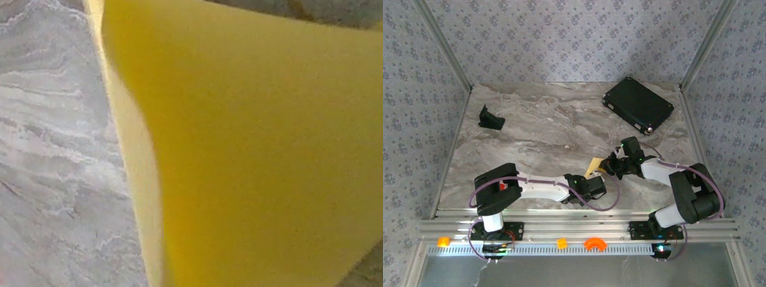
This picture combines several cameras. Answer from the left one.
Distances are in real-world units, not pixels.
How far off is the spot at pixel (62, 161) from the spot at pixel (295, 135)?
10.7 cm
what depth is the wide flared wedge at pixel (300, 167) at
9.1 cm
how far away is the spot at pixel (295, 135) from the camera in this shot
8.8 cm
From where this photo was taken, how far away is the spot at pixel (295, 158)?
9.1 cm
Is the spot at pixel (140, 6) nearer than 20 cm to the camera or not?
yes
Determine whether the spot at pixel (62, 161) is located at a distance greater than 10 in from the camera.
no
